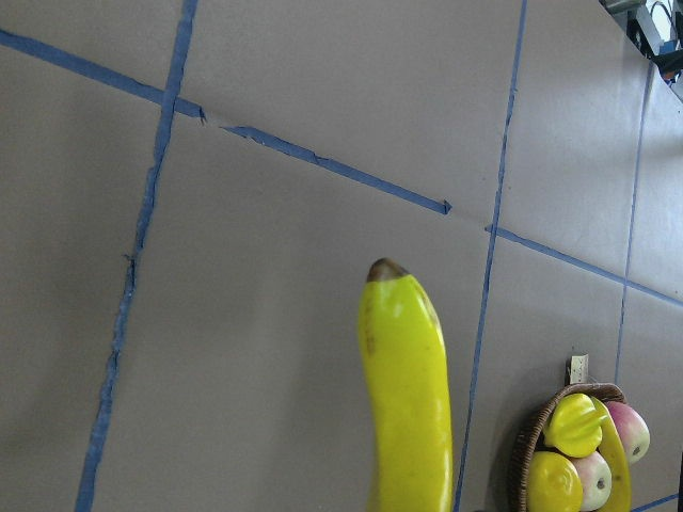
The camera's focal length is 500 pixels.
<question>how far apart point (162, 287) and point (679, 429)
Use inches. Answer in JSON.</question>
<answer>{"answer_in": 45.6}</answer>
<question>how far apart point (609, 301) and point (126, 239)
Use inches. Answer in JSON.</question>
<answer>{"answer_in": 29.7}</answer>
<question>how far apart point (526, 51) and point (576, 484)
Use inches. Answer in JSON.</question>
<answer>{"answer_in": 20.8}</answer>
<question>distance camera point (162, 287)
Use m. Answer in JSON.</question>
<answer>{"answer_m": 0.338}</answer>
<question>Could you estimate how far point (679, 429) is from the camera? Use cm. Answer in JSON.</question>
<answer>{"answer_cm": 105.3}</answer>
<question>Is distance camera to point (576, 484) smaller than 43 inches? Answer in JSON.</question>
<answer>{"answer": true}</answer>
